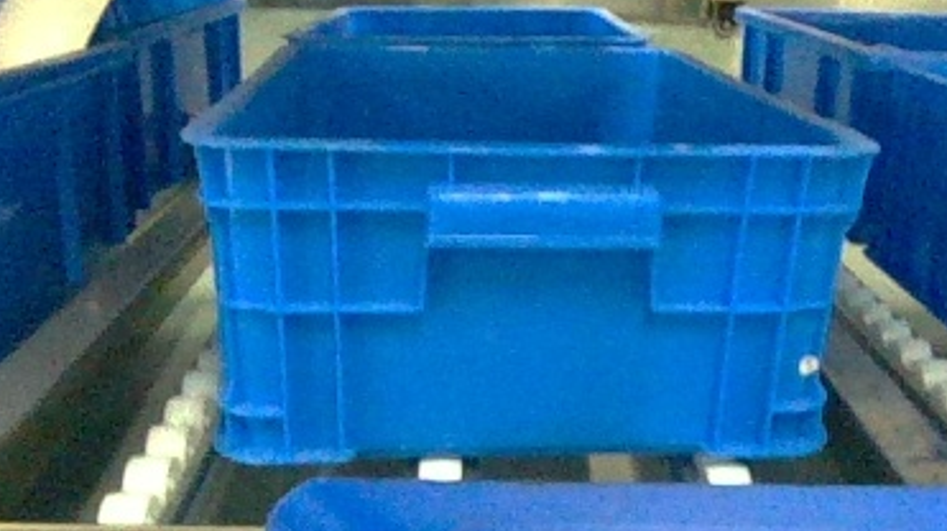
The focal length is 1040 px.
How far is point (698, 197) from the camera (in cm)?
46.4
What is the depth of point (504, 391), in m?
0.503
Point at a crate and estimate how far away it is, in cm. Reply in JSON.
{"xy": [527, 251], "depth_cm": 46.9}
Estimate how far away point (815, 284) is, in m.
0.493
